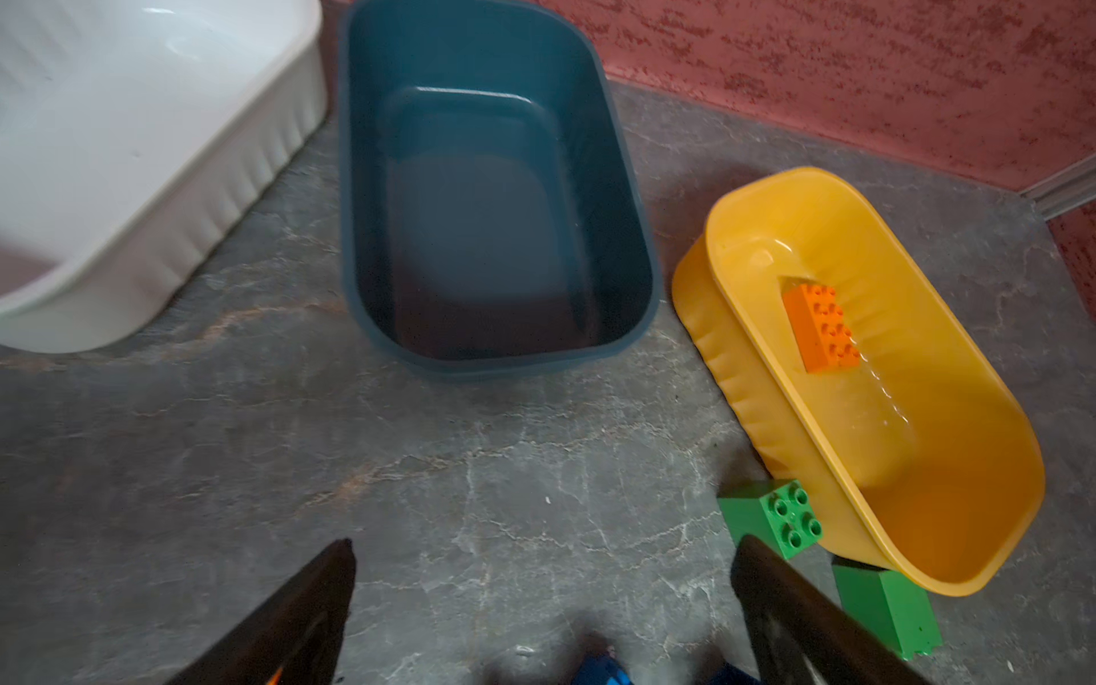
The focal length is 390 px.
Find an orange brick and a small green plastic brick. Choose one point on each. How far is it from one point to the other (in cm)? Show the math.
Orange brick: pixel (827, 350), depth ~ 29.2 cm
Small green plastic brick: pixel (766, 510), depth ~ 22.0 cm
Offset across the image ~ 12.1 cm
Depth offset = 29.2 - 22.0 = 7.2 cm
Straight-line distance = sqrt(offset across the image**2 + depth offset**2) = sqrt(12.1**2 + 7.2**2) = 14.1 cm
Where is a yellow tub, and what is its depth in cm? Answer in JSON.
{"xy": [903, 438], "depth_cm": 30.3}
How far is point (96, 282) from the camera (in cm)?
16.2
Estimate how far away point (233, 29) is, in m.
0.265
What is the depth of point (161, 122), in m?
0.241
